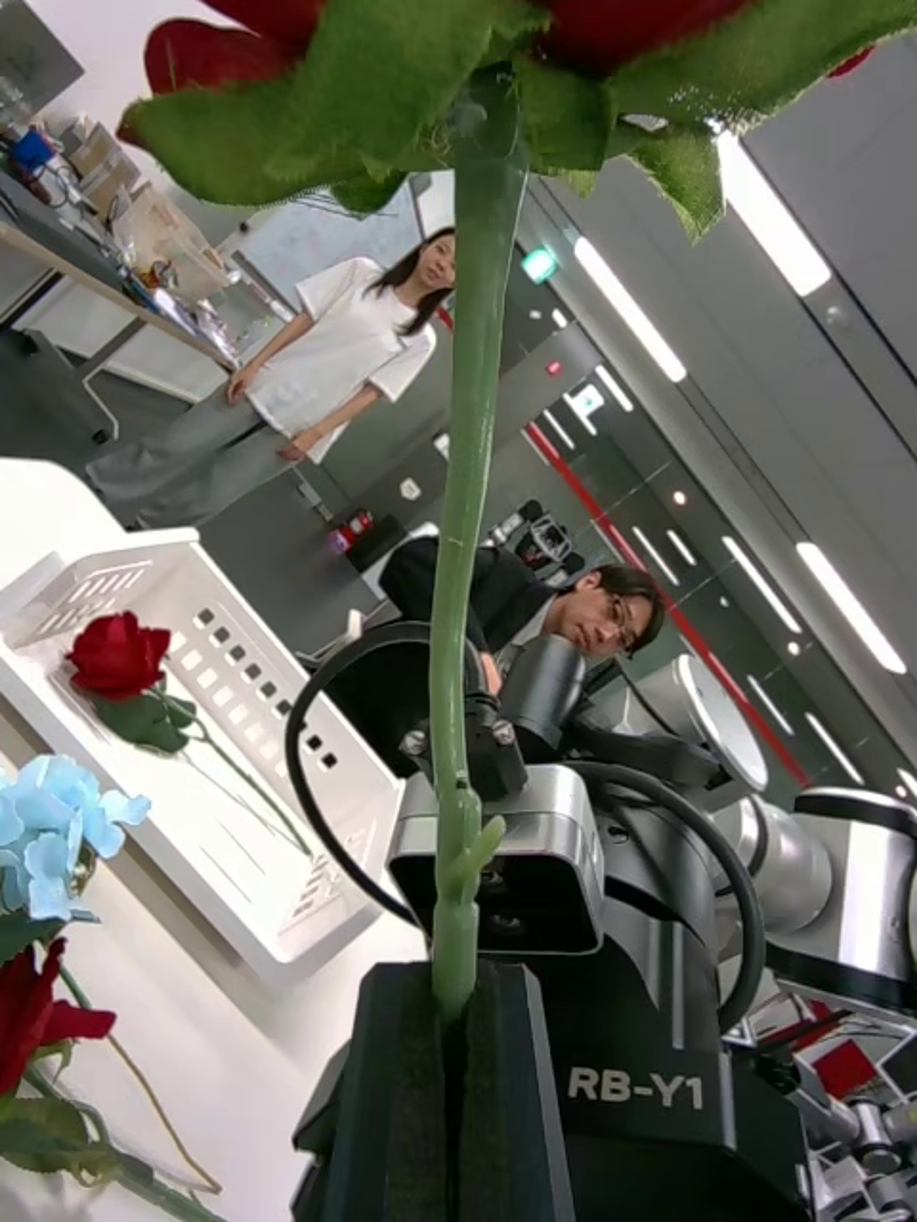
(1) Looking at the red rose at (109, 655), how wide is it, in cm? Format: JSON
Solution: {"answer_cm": 7.5}
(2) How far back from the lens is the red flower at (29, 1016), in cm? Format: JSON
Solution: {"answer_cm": 34.4}
